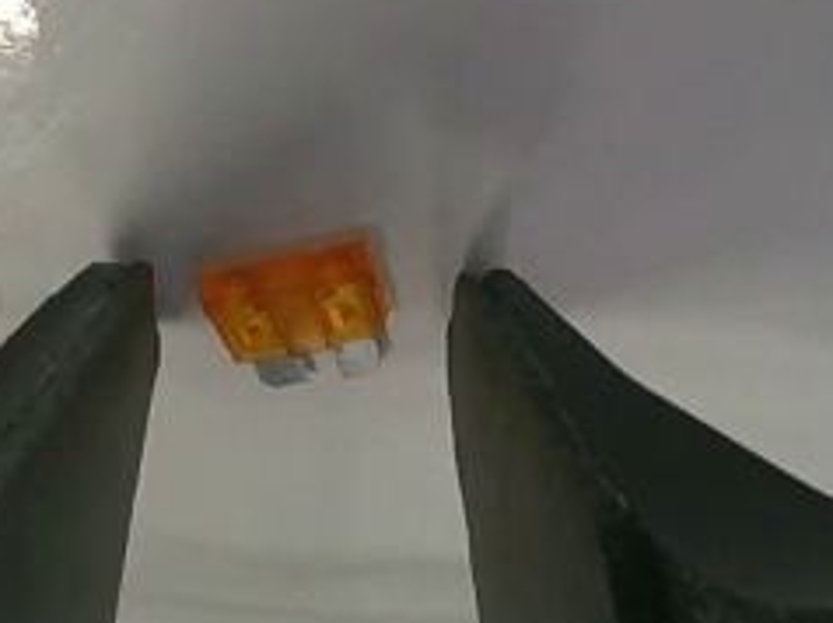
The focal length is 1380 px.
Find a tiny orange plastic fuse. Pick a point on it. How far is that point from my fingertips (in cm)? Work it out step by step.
Where the fingertips would meet: pixel (272, 292), depth ~ 14.9 cm
Tiny orange plastic fuse: pixel (295, 306), depth ~ 14.9 cm
Ahead = object depth - fingertip depth = 14.9 - 14.9 = 0.0 cm
Right of the fingertips ~ 0.2 cm
Down from the fingertips ~ 0.2 cm
Distance = sqrt(ahead**2 + right**2 + down**2) = sqrt(0.0**2 + 0.2**2 + 0.2**2) = 0.3 cm
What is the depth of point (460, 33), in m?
0.131
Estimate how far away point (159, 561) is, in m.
0.182
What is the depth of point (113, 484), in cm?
12.5
